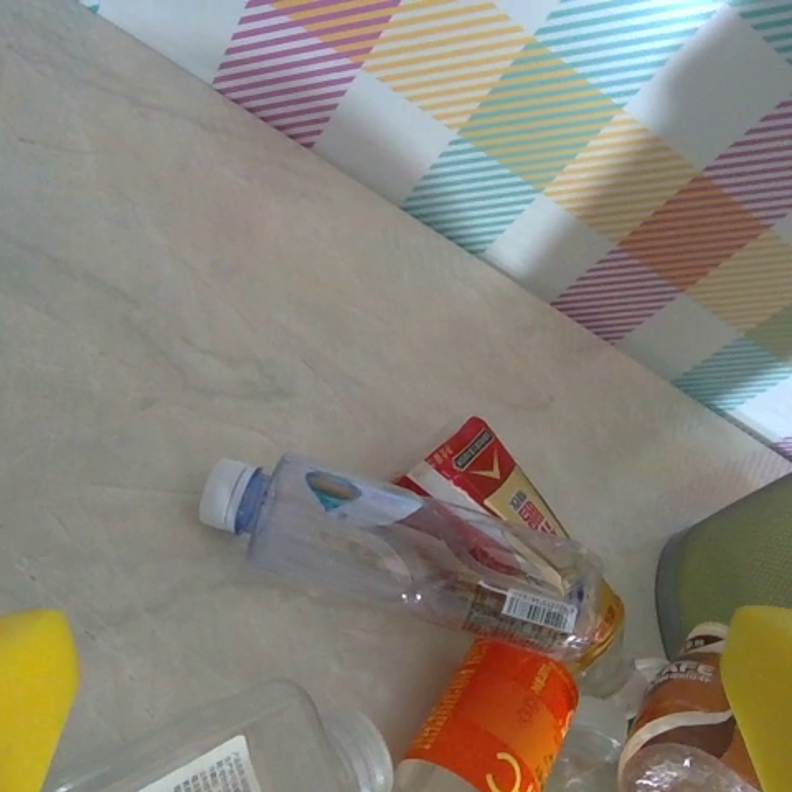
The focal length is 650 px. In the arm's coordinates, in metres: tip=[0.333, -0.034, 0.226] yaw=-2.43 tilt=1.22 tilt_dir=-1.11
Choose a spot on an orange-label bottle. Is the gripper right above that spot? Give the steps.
Orange-label bottle: at (502, 726)
Going straight down, the gripper lands: below the picture
Gap right in the picture ≈ 0.154 m
Gap up in the picture ≈ 0.035 m
Picture right, in the arm's axes = (cos(yaw), sin(yaw)) = (cos(-2.43), sin(-2.43)) = (-0.757, -0.653)
Picture up, in the arm's axes = (-sin(yaw), cos(yaw)) = (0.653, -0.757)
Move = gap right * picture right + gap up * picture up = 0.154 * (-0.757, -0.653) + 0.035 * (0.653, -0.757) = (-0.094, -0.127) m
New position = tip + move = (0.333, -0.034) + (-0.094, -0.127) = (0.239, -0.161) m
Length of the move = sqrt((-0.094)^2 + (-0.127)^2) = 0.158 m
Lined up (within 0.02 m)? 0.158 >= 0.02, so no
